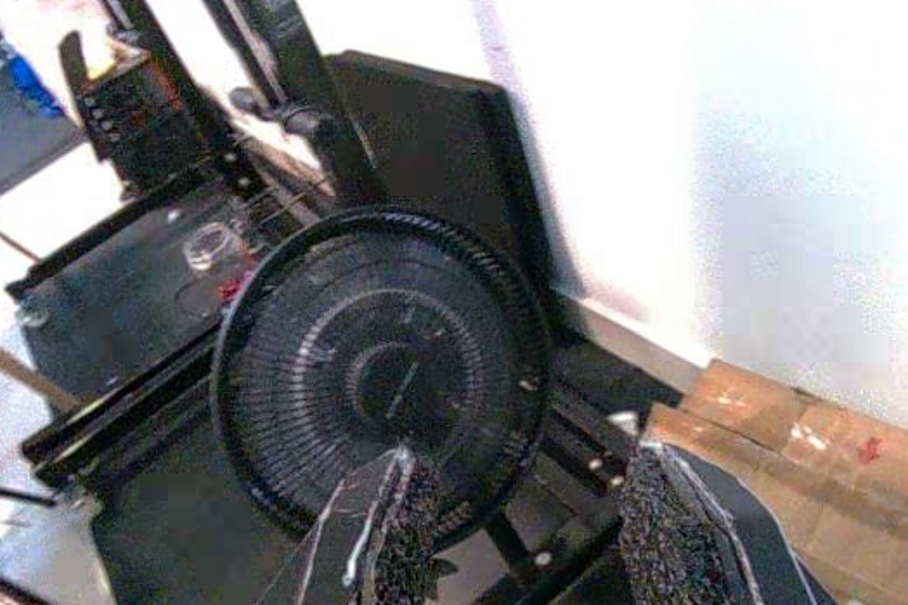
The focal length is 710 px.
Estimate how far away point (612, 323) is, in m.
1.124
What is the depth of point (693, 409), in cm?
83.6
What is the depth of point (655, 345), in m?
1.068
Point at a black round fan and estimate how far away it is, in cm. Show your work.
Pixel: (385, 330)
Opposite edges: (215, 358), (546, 390)
Span in pixels = √((546 − 215)² + (390 − 358)²) = 333 px
Actual span ≈ 32.9 cm
Distance from the camera = focal length × actual span ÷ span in pixels = 710 × 32.9 ÷ 333 = 70.1 cm
